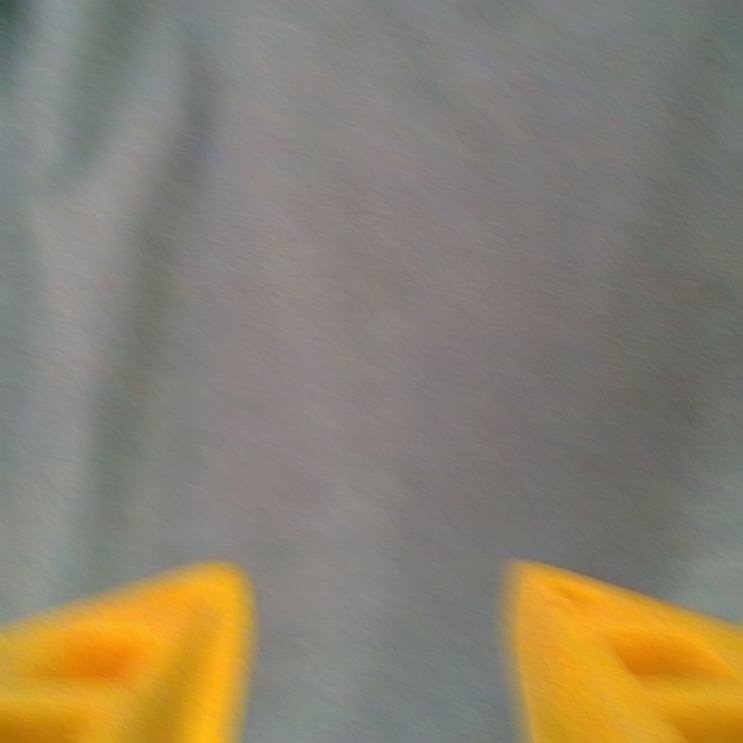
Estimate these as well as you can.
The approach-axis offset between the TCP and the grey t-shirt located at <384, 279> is 7.9 centimetres.
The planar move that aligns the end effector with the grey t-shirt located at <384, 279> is 0.2 centimetres right and 2.5 centimetres up.
